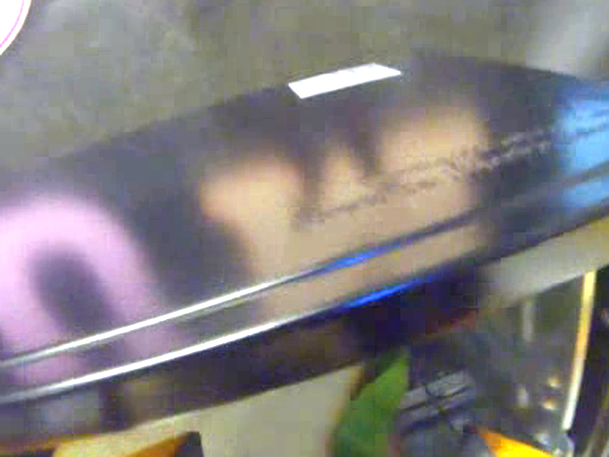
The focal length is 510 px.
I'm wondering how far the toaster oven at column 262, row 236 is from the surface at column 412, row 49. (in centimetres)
51.2 centimeters
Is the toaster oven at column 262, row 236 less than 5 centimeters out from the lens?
No
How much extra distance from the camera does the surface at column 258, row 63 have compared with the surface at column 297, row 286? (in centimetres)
43.9 centimeters
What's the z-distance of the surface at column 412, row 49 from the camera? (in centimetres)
53.8 centimeters
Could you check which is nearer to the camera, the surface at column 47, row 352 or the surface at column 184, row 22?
The surface at column 47, row 352
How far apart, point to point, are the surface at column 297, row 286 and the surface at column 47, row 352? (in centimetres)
4.6 centimeters
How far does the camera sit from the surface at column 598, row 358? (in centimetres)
10.9 centimeters
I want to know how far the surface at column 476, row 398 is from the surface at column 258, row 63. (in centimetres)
44.2 centimeters
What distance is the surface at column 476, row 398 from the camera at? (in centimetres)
20.6 centimeters
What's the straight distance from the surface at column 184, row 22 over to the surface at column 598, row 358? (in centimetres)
51.0 centimeters
